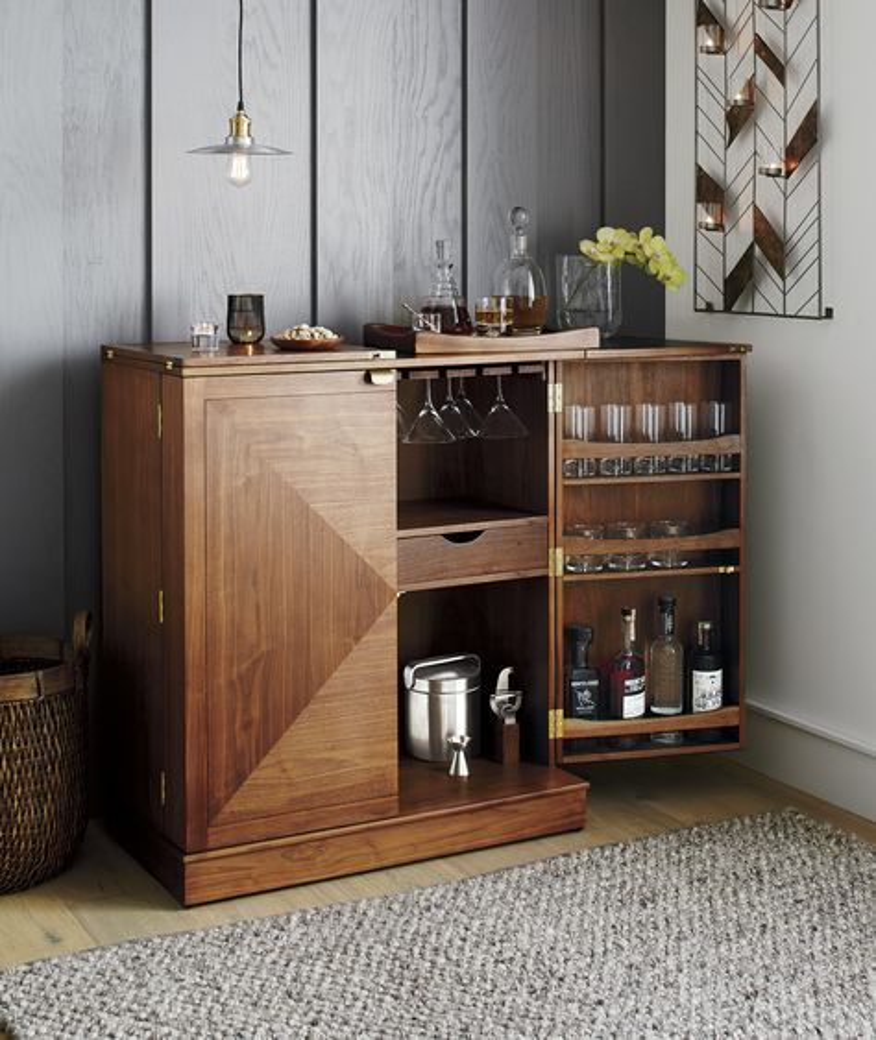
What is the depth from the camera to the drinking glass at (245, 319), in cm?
338.3
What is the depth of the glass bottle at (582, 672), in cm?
370.1
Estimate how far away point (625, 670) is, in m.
3.729
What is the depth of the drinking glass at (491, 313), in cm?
357.4
